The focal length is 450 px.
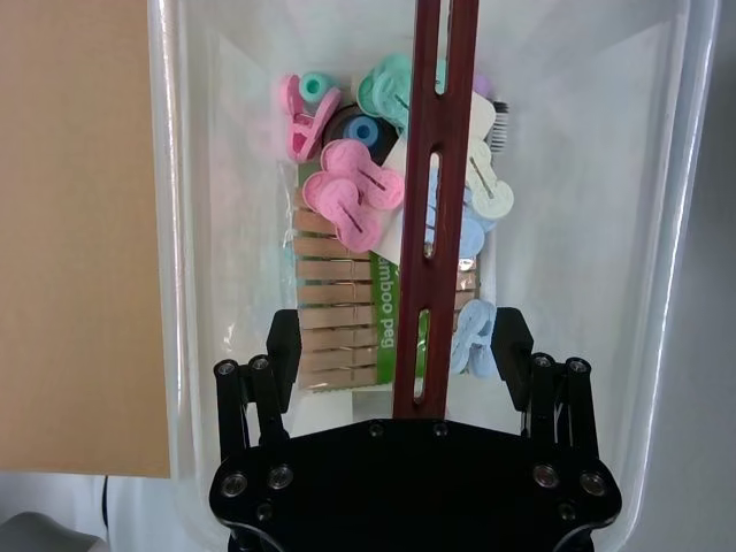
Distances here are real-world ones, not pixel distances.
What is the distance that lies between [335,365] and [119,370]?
0.678 ft

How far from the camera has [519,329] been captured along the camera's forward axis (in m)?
0.165

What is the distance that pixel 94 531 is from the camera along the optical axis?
1.771 feet

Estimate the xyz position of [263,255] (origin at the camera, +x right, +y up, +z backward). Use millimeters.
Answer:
(-67, 13, -295)

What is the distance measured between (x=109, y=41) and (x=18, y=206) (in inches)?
5.59

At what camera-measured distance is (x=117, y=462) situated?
389mm

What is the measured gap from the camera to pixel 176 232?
17.5 cm

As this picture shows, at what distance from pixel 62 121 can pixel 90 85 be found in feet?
0.111

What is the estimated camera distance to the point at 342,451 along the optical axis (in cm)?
11.5

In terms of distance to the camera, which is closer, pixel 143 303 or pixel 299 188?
pixel 299 188

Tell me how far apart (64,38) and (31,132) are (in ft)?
0.238

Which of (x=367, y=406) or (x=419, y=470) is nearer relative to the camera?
(x=419, y=470)

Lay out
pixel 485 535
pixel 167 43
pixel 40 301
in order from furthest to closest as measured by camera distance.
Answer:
pixel 40 301 → pixel 167 43 → pixel 485 535

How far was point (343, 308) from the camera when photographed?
0.282m

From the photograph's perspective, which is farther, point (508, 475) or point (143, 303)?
point (143, 303)

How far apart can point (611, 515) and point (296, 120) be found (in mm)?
240

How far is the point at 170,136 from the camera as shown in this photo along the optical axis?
170mm

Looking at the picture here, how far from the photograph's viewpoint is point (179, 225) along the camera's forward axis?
17.5 centimetres

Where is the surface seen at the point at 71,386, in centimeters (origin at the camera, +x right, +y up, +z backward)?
(-24.8, -9.3, -37.6)

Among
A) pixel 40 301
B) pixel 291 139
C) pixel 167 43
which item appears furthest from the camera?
pixel 40 301

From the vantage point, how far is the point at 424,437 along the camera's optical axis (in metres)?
0.119

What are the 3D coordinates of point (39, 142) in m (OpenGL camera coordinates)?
(-0.243, 0.100, -0.333)

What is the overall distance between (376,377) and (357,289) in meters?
0.060
